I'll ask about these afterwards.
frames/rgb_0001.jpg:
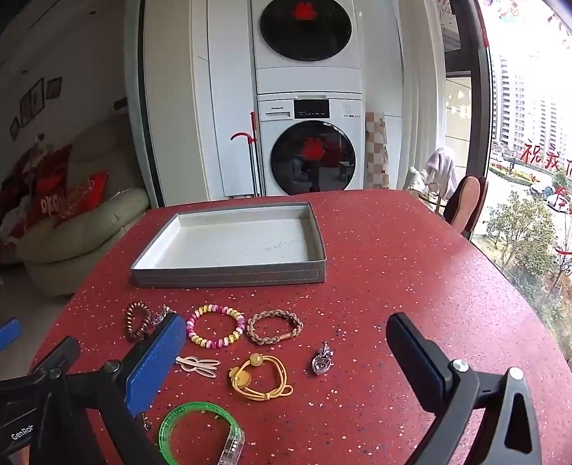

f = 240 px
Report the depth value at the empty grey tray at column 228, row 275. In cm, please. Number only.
30.5
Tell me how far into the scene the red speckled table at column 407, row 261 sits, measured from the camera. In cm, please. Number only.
34.2
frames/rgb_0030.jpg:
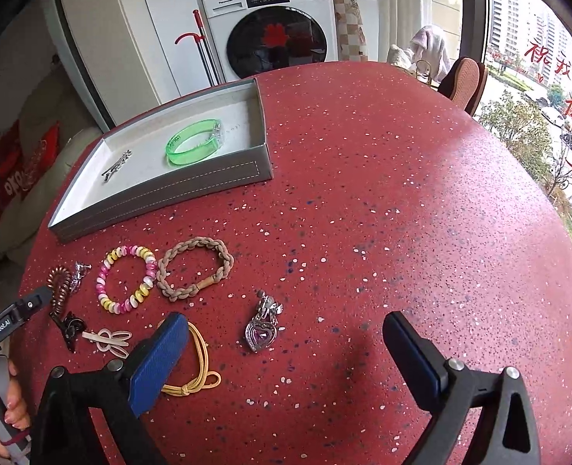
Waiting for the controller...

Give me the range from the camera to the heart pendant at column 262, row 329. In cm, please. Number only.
12.7
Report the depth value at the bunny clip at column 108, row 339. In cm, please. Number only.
13.2
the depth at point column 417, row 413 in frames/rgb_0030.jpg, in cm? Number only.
8.7
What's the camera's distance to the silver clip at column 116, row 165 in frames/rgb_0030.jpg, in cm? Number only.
27.1
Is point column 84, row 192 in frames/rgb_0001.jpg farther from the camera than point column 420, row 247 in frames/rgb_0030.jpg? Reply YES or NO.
YES.
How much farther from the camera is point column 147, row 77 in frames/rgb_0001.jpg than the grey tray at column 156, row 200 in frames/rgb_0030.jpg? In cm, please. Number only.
62.5
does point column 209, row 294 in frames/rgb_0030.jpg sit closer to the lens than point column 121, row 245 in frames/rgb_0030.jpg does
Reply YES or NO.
YES.
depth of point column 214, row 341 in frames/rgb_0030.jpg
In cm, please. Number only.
13.0
